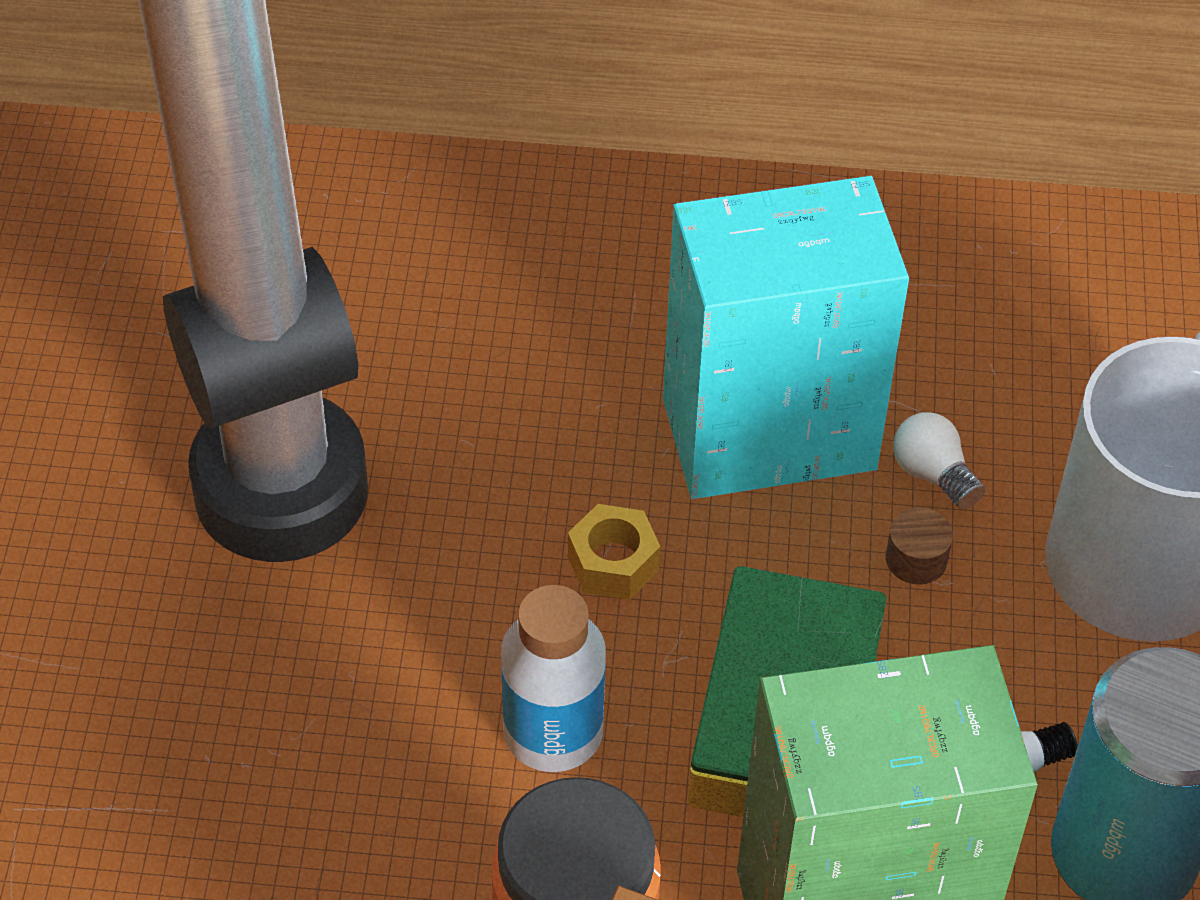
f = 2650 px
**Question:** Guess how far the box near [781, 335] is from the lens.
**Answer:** approximately 1.20 metres

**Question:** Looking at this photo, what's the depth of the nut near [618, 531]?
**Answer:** approximately 1.27 metres

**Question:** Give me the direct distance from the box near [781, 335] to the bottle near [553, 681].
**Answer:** approximately 0.19 metres

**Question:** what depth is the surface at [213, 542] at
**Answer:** approximately 1.27 metres

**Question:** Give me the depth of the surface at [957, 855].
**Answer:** approximately 1.05 metres

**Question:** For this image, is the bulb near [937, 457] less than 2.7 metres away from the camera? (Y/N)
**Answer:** Y

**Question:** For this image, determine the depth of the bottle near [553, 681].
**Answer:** approximately 1.14 metres

